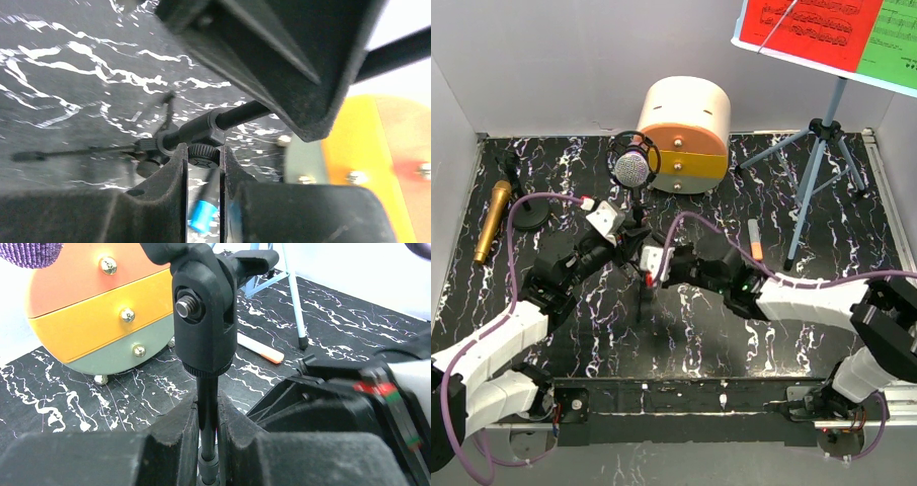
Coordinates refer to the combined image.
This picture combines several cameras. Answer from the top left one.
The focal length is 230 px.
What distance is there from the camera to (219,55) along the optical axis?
3.32 inches

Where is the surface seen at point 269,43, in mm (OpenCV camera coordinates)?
(17, -24, 72)

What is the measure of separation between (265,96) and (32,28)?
0.265 metres

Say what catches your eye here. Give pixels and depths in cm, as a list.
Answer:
- knurled knob (204, 155): 13.9 cm

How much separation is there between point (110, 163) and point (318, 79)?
231 mm

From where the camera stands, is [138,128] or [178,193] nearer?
[178,193]

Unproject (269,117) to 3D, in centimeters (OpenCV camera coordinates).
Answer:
(10.4, -0.7, 44.1)

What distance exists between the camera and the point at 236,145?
36.9 centimetres

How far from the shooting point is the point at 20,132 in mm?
208

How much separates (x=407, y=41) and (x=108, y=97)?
266 mm

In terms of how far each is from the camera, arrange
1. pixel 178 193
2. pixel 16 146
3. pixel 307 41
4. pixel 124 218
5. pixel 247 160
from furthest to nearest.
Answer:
pixel 247 160 → pixel 16 146 → pixel 178 193 → pixel 307 41 → pixel 124 218

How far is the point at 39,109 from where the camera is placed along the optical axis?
0.726 feet

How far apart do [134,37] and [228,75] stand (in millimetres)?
266

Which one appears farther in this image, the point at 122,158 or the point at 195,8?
the point at 122,158

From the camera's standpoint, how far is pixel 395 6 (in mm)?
474

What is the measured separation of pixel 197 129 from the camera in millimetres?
146

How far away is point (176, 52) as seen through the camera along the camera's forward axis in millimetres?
344

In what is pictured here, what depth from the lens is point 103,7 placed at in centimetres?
29.2
